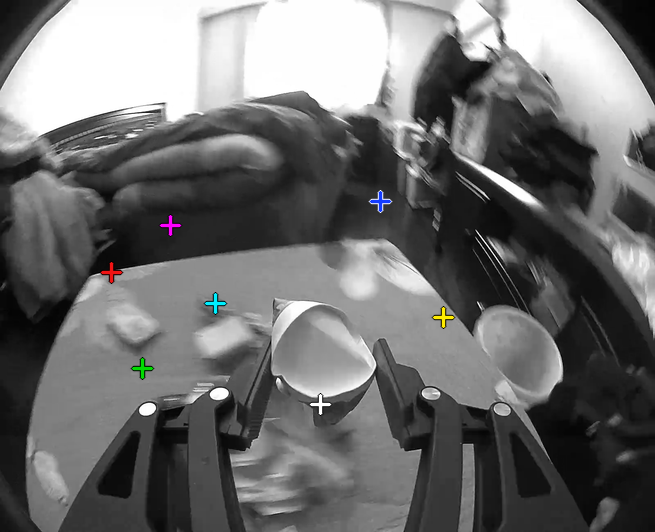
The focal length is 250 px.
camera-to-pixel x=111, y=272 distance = 33.4cm
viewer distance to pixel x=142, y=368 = 20.7cm
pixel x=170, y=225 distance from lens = 58.6cm
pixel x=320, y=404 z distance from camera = 9.8cm
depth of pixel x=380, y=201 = 218.6cm
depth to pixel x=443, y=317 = 29.6cm
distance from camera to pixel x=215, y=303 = 26.9cm
